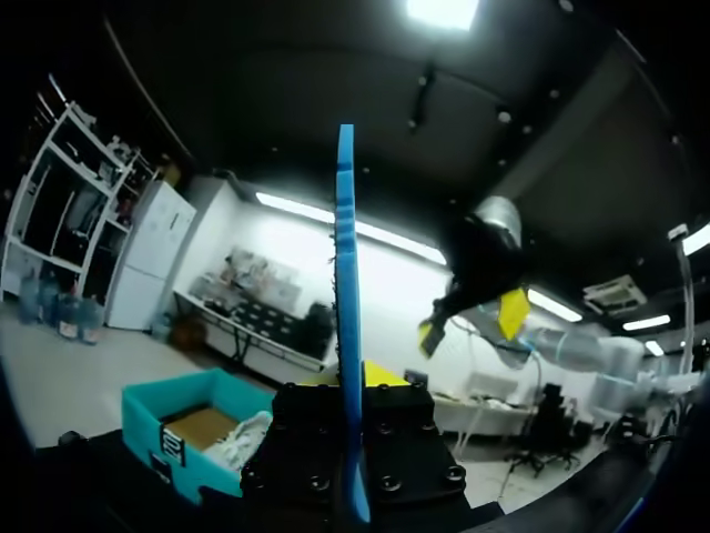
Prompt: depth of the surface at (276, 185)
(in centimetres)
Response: The z-distance from the camera to the surface at (276, 185) is 315.7 centimetres.

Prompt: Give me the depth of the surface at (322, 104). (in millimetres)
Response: In this image, the depth of the surface at (322, 104) is roughly 2068 millimetres.

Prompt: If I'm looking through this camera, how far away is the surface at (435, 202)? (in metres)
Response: Measured from the camera, the surface at (435, 202) is 3.159 metres away.

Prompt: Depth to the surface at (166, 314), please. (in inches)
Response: The distance between the lens and the surface at (166, 314) is 95.5 inches.

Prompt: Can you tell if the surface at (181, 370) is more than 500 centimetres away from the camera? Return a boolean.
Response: false

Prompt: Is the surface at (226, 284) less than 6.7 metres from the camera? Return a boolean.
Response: true

